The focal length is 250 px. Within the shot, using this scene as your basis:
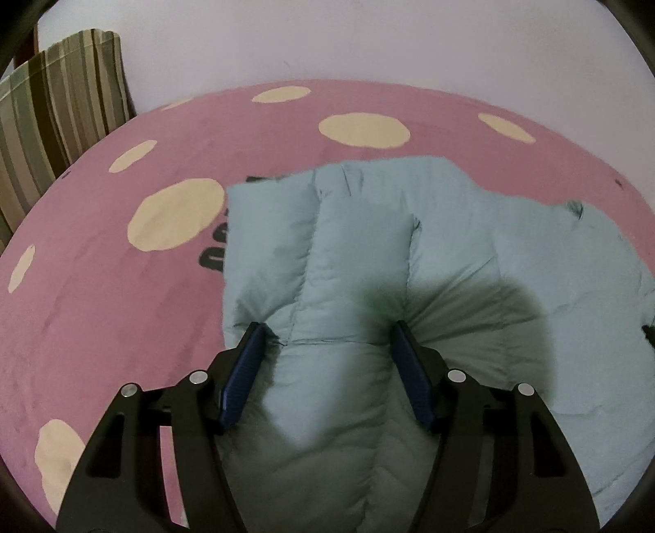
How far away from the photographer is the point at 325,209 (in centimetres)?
13.2

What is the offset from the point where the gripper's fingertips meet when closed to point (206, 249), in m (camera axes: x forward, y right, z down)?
(0.024, -0.079, -0.048)

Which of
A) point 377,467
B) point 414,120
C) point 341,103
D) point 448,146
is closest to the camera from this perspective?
point 377,467

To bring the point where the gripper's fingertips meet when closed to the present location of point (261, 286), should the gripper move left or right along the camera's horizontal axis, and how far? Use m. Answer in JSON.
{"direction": "left", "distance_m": 0.029}

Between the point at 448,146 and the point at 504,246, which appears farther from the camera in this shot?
the point at 448,146

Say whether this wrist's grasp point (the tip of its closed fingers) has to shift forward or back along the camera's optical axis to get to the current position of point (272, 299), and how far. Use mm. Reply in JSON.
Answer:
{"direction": "back", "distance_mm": 20}

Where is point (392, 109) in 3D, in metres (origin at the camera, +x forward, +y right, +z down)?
(0.296, 0.092, -0.222)

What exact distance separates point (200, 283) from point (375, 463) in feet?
0.42

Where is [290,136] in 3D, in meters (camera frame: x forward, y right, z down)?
(0.249, -0.039, -0.144)

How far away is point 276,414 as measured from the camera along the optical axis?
0.271 feet

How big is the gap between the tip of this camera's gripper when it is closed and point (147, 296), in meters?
0.12

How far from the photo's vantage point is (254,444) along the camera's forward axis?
7.4 cm

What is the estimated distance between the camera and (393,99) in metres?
0.33

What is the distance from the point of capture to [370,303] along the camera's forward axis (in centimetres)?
10.6

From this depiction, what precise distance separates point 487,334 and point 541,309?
38 millimetres

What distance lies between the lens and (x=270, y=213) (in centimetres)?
12.7

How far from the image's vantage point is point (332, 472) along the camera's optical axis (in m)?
0.07

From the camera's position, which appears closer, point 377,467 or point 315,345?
point 377,467

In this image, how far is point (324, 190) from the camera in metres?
0.14

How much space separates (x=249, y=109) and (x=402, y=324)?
38.9 cm

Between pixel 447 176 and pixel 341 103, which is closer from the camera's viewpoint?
pixel 447 176

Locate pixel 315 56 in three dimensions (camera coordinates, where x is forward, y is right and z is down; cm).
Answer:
(40.5, -2.4, -45.7)

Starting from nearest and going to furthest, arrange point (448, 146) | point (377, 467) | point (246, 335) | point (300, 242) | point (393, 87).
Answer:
point (377, 467), point (246, 335), point (300, 242), point (448, 146), point (393, 87)

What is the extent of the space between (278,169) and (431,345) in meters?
0.18

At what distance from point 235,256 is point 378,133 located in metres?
0.21

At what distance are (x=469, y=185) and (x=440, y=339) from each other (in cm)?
11.1

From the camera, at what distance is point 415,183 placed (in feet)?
0.49
